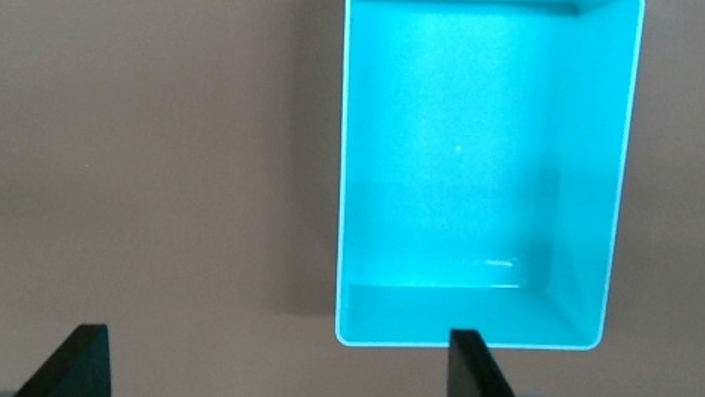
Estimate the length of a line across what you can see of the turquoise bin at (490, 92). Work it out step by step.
True size ~ 25.3 cm
Edges: (342, 161), (623, 170)
Size in pixels = sqrt((623 - 342)**2 + (170 - 161)**2) = 281 px
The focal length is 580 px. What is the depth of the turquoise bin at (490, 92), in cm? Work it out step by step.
Depth = focal length * true size / size in pixels = 580 * 25.3 / 281 = 52.2 cm
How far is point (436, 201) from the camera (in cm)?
59.2
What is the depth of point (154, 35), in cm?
56.0
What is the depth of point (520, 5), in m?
0.56
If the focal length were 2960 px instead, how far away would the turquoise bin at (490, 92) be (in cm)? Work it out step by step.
Depth = focal length * true size / size in pixels = 2960 * 25.3 / 281 = 266.5 cm
